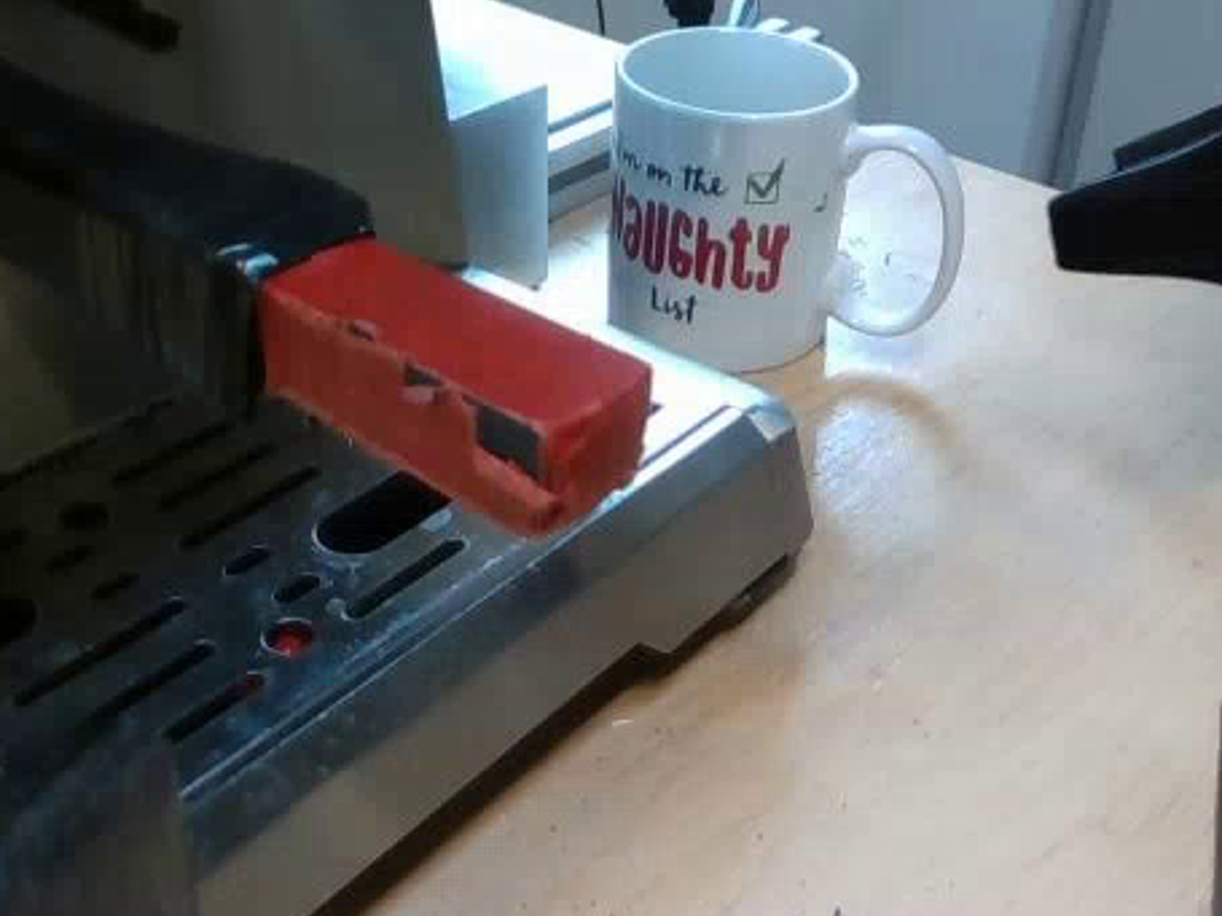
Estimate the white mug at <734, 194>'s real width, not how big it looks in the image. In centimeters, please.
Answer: 11.6 centimeters
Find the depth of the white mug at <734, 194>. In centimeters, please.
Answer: 52.0 centimeters
